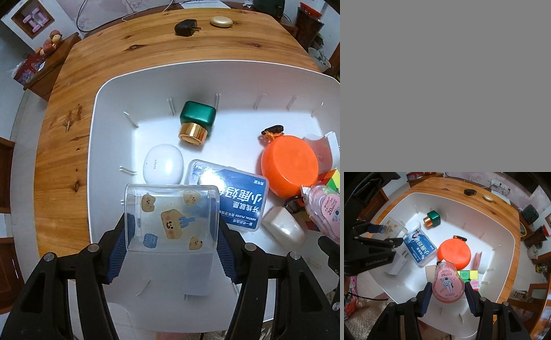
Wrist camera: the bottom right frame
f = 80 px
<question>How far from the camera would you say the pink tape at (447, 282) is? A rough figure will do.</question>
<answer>The pink tape at (447, 282) has a depth from the camera of 4 inches.</answer>
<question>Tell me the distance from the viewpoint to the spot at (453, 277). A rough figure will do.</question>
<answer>The camera sees the spot at (453, 277) at a depth of 4 inches.</answer>
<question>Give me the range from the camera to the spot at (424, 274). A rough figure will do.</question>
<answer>Seen from the camera, the spot at (424, 274) lies at a depth of 8 inches.</answer>
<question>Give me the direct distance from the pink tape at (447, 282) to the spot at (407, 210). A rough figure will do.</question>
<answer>In the real scene, the pink tape at (447, 282) and the spot at (407, 210) are separated by 10 inches, point to point.</answer>
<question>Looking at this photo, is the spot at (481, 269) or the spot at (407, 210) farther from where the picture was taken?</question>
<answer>When the spot at (481, 269) and the spot at (407, 210) are compared by camera distance, the farther is the spot at (407, 210).</answer>
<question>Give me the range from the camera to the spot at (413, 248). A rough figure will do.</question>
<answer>From where the picture was taken, the spot at (413, 248) is about 7 inches away.</answer>
